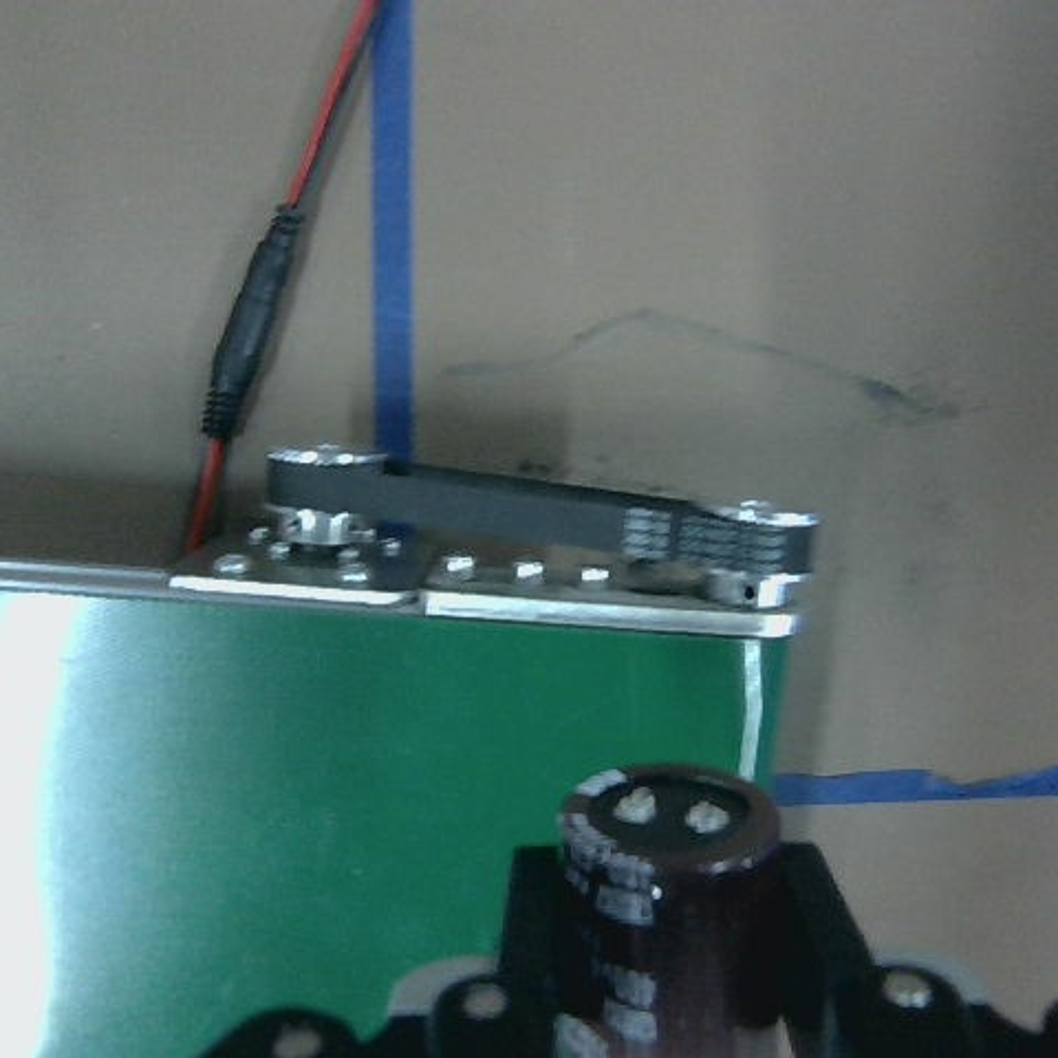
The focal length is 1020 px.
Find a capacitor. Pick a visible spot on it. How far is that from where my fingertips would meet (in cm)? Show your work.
Where the fingertips would meet: at (663, 905), depth ≈ 16.0 cm
Capacitor: at (666, 946), depth ≈ 12.6 cm
Forward = object depth − fingertip depth = 12.6 − 16.0 = -3.4 cm
Right of the fingertips ≈ -0.2 cm
Down from the fingertips ≈ -0.8 cm
Total distance = √(forward² + right² + down²) = √((-3.4)² + (-0.2)² + (-0.8)²) = 3.5 cm
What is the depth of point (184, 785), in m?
0.21
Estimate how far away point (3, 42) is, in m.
0.24
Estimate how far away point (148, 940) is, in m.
0.21
